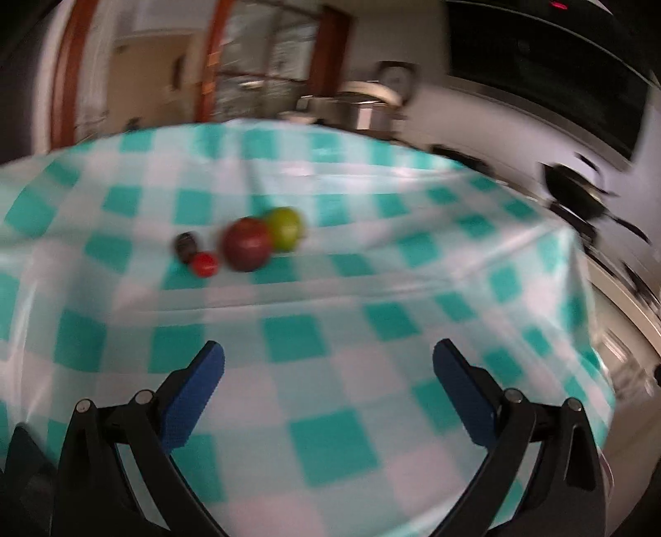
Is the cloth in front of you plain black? No, it's checked in teal and white.
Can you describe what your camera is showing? My gripper is open in front of a checked cloth with a few round, fruit-like items on it, and there is a kitchen with pans in the background.
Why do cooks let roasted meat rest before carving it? Resting helps the meat keep more of its juices when it's cut.
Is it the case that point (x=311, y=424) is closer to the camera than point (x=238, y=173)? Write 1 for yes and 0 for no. 1
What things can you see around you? I can see my gripper's fingers, a checked cloth, some round fruit-like items, a pot, a dark pan and a large black screen or panel on the wall.
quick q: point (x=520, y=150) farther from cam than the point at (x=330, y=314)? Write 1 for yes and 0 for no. 1
